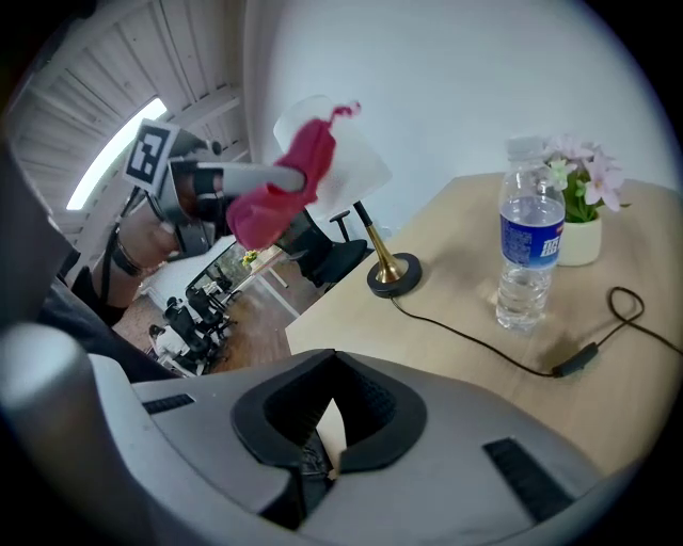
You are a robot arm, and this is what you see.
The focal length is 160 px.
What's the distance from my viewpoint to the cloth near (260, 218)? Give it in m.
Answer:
0.130
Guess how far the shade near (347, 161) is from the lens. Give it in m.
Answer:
0.203
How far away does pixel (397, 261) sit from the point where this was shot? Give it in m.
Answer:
0.347
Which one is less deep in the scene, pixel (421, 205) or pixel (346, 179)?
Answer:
pixel (346, 179)
